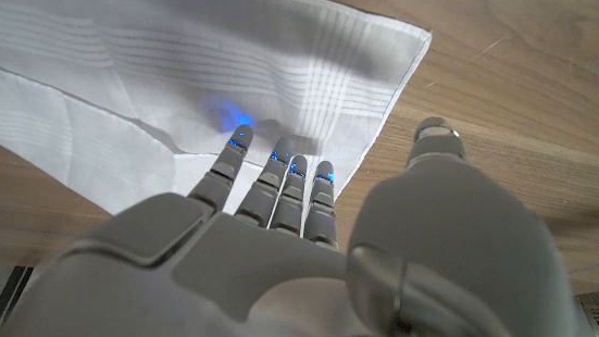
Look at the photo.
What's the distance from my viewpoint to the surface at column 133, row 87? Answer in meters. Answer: 0.171 m or so.
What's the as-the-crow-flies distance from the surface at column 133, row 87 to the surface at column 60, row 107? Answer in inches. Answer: approx 2.8 in
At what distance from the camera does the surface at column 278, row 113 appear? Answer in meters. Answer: 0.190 m, roughly.
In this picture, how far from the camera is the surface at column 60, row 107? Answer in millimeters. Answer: Looks like 183 mm.
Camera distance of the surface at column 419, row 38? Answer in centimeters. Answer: It's 14.9 cm away.
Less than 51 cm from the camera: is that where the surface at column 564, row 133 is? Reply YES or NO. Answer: YES
